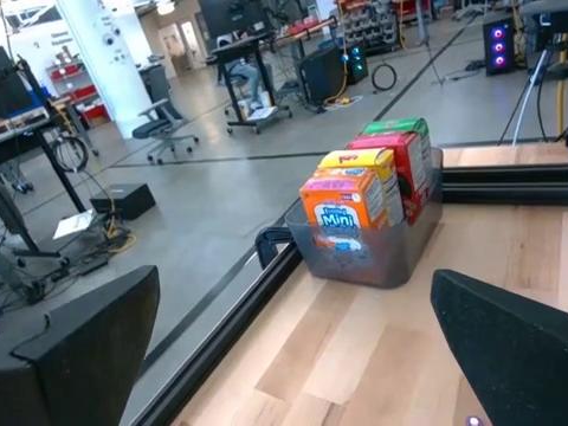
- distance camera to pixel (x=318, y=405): 319 mm
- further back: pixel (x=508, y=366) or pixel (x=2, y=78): pixel (x=2, y=78)
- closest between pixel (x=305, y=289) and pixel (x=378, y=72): pixel (x=305, y=289)
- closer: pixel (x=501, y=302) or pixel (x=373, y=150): pixel (x=501, y=302)
